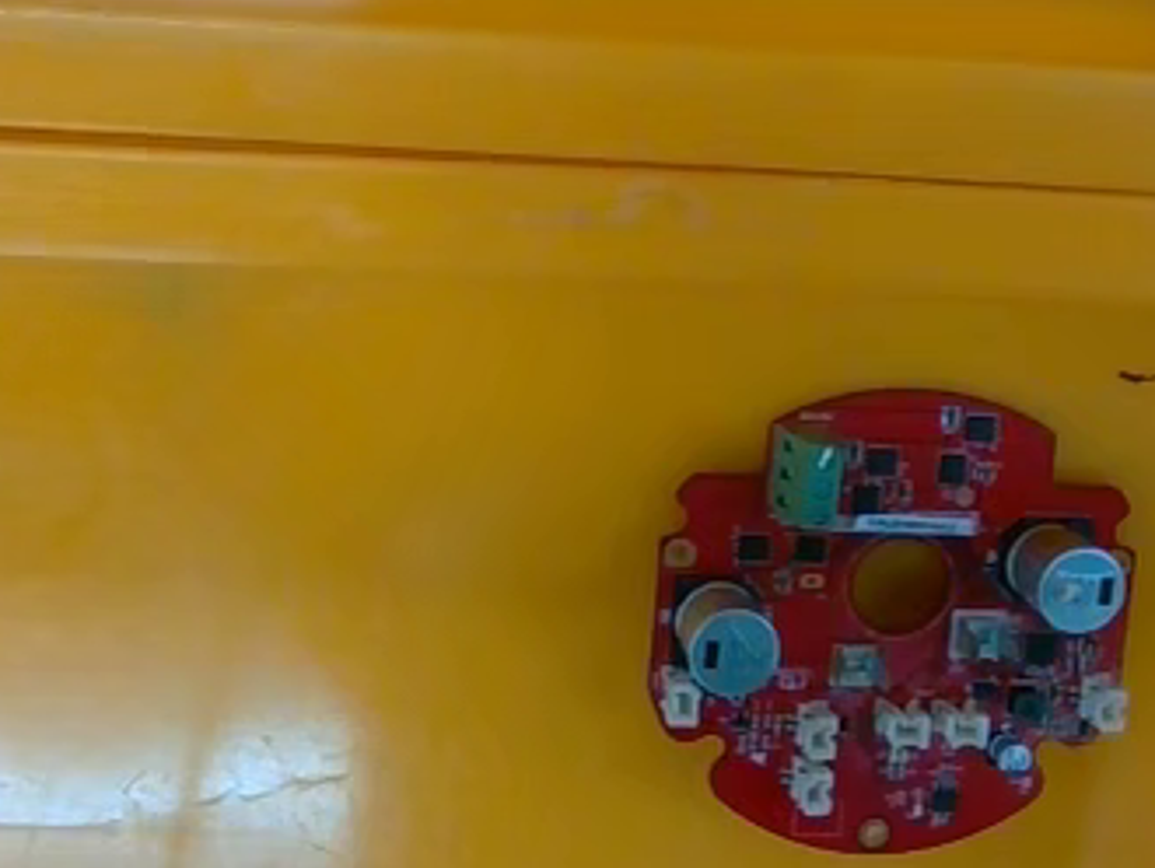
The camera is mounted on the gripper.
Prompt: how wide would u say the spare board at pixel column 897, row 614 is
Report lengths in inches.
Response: 3.6 inches or so.

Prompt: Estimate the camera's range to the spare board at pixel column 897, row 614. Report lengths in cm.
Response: Around 26.1 centimetres.

